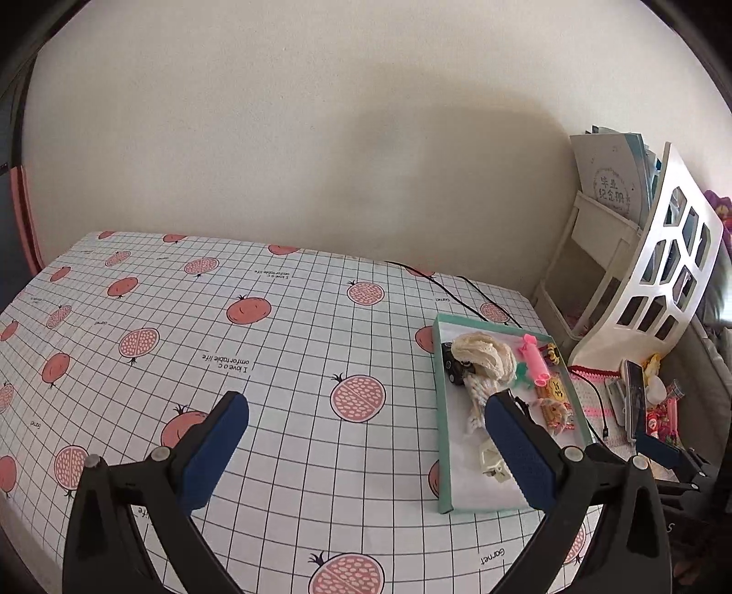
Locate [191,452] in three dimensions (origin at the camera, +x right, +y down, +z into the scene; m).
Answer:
(-0.052, 0.042, 0.064)

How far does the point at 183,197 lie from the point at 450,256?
704 millimetres

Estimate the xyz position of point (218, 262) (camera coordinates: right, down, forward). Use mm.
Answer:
(-287, -98, 487)

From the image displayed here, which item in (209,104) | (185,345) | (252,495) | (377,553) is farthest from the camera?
(209,104)

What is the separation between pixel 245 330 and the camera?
0.368m

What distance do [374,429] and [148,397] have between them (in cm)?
27.6

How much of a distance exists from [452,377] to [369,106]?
520 mm

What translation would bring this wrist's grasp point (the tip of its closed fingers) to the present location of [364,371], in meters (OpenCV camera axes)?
(-0.001, 0.040, 0.221)

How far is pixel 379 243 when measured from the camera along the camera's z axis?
64.1 centimetres

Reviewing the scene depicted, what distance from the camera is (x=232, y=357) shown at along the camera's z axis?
1.079 feet

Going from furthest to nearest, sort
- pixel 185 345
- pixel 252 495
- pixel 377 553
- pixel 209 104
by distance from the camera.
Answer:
pixel 209 104 → pixel 185 345 → pixel 252 495 → pixel 377 553

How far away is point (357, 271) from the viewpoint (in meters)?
0.536

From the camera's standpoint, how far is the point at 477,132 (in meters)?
0.460

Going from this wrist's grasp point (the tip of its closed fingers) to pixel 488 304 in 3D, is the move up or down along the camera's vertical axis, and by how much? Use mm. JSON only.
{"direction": "up", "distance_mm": 51}

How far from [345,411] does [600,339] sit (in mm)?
467

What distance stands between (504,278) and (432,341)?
0.387 m

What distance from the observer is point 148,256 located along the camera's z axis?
46.6cm

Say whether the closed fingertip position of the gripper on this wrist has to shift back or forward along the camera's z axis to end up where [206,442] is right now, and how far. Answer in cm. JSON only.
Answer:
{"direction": "back", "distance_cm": 5.9}

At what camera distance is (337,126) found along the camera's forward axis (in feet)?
1.575

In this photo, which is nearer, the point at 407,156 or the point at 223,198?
the point at 407,156

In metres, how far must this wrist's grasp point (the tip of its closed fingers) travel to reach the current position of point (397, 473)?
0.181

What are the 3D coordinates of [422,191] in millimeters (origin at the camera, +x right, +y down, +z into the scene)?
(123, -264, 559)

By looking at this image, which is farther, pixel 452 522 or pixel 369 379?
pixel 369 379

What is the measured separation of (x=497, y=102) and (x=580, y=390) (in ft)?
1.934

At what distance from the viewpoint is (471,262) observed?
0.651m

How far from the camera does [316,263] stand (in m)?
0.536

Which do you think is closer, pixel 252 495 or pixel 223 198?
pixel 252 495
